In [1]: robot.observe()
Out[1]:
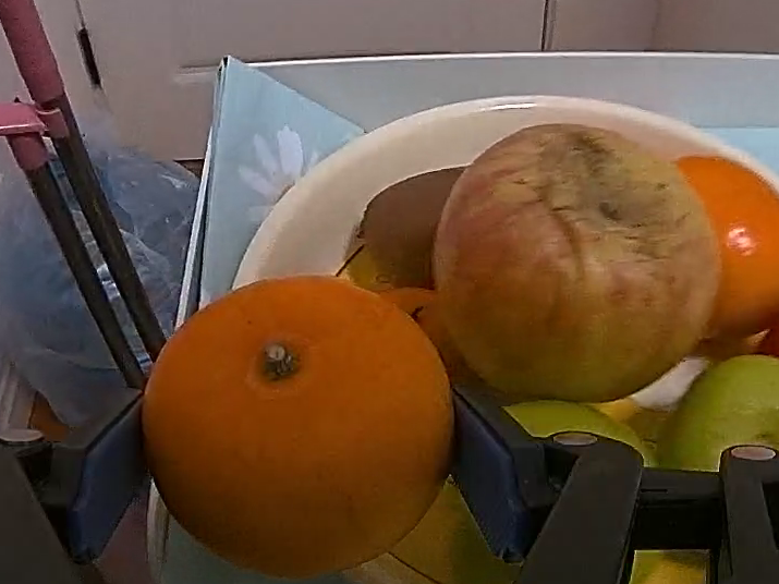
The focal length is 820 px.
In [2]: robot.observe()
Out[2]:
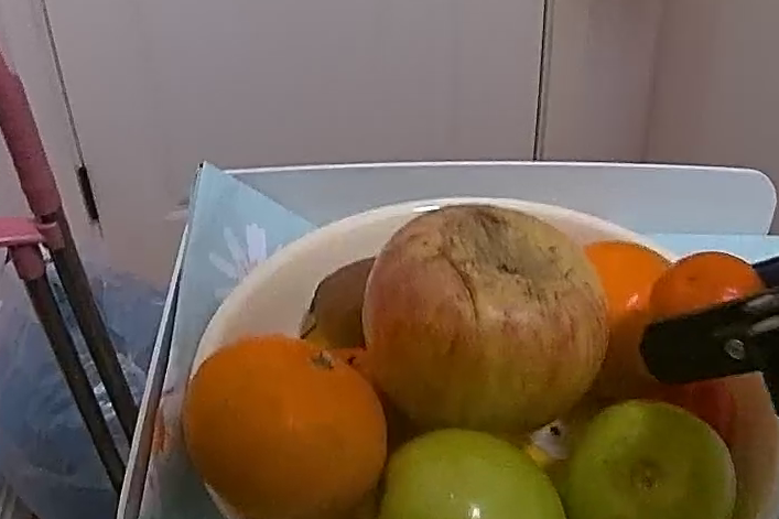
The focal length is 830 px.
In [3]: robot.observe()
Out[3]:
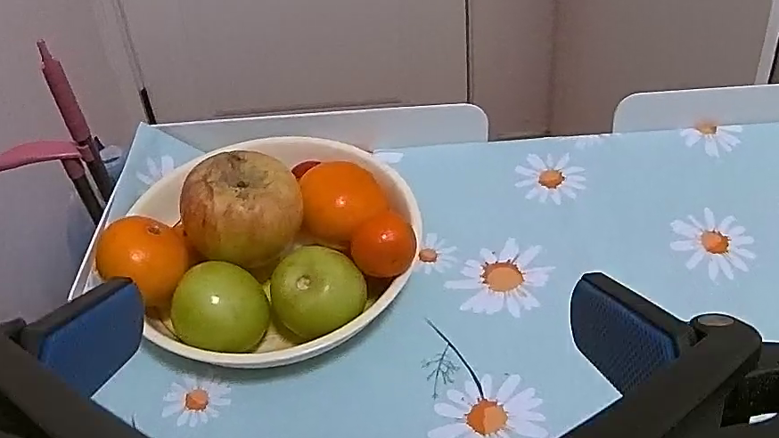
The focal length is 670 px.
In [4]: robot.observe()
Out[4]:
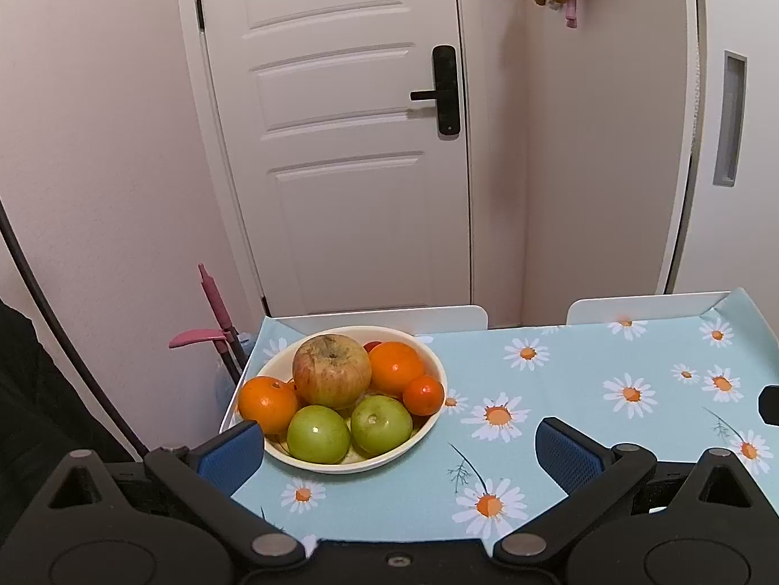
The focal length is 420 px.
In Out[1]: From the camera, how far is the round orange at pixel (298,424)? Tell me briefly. 0.122 metres, roughly.
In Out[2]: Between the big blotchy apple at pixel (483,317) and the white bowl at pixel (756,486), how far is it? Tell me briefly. Approximately 0.104 metres.
